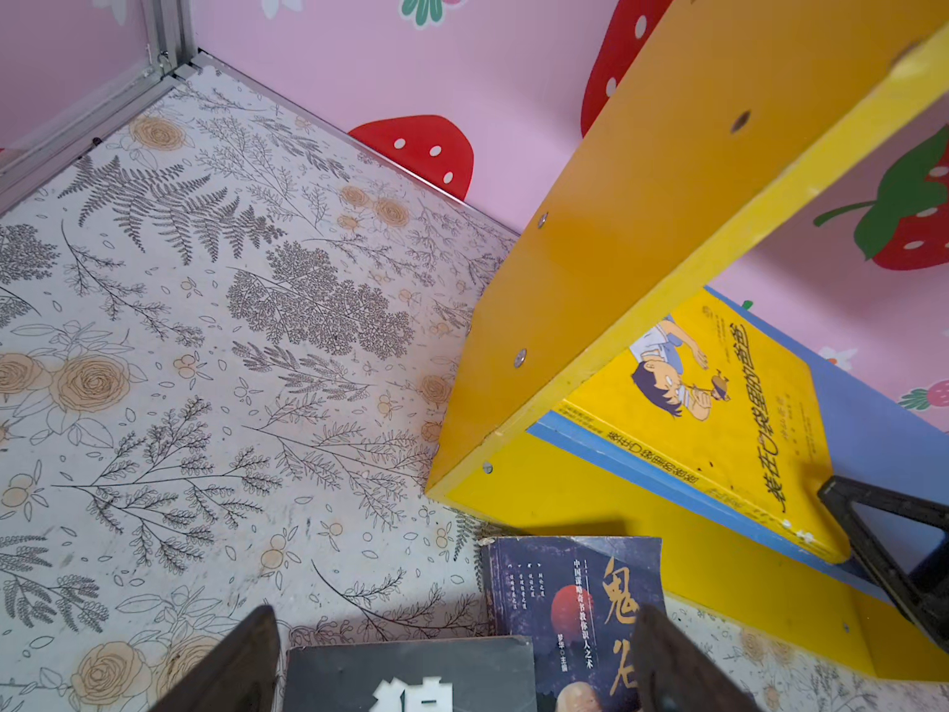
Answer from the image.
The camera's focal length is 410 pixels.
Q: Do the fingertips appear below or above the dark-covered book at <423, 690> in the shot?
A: Above.
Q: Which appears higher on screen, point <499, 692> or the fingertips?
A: The fingertips.
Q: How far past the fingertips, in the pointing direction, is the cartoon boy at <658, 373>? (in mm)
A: About 160mm.
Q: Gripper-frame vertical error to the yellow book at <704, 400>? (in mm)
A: 29mm down.
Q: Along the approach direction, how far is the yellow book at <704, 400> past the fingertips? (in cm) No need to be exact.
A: About 16cm.
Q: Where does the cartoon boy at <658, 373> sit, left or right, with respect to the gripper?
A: Right.
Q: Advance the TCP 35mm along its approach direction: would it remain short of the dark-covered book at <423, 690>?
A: Yep.
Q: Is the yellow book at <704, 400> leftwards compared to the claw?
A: Nope.
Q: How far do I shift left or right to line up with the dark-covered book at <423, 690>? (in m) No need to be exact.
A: 0.02m to the left.
